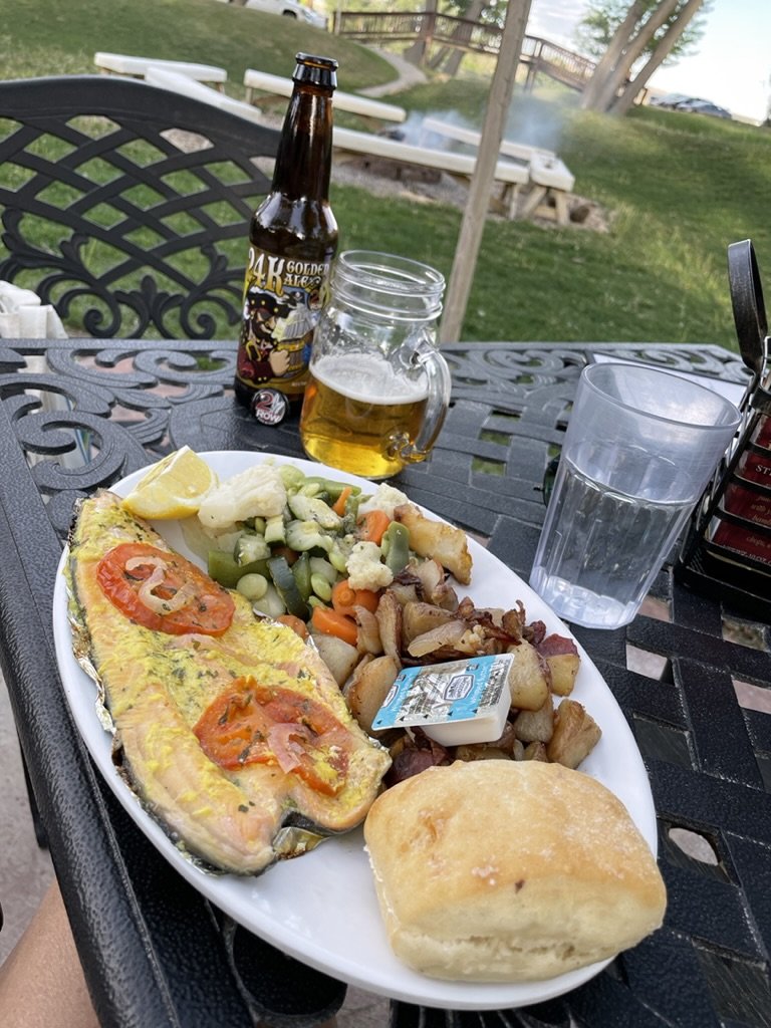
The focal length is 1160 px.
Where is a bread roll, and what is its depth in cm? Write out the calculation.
Pixel: (510, 870)
Opposite edges: (370, 856), (665, 889)
Size in the image = sqrt((665 - 370)**2 + (889 - 856)**2) = 297 px
Physical size ~ 10.7 cm
Depth = focal length * physical size / size in the image = 1160 * 10.7 / 297 = 41.8 cm
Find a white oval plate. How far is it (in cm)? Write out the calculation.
Pixel: (337, 869)
Opposite edges: (57, 660), (604, 965)
Size in the image = sqrt((604 - 57)**2 + (965 - 660)**2) = 626 px
Physical size ~ 22.9 cm
Depth = focal length * physical size / size in the image = 1160 * 22.9 / 626 = 42.4 cm
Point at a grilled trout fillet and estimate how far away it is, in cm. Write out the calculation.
Pixel: (196, 695)
Opposite edges: (72, 531), (322, 833)
Size in the image = sqrt((322 - 72)**2 + (833 - 531)**2) = 392 px
Physical size ~ 15.9 cm
Depth = focal length * physical size / size in the image = 1160 * 15.9 / 392 = 47.1 cm
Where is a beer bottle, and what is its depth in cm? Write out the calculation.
Pixel: (290, 251)
Opposite edges: (265, 421), (317, 56)
Size in the image = sqrt((317 - 265)**2 + (421 - 56)**2) = 369 px
Physical size ~ 22.2 cm
Depth = focal length * physical size / size in the image = 1160 * 22.2 / 369 = 69.8 cm
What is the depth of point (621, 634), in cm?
63.2
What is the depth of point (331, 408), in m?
0.694
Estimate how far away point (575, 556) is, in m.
0.652
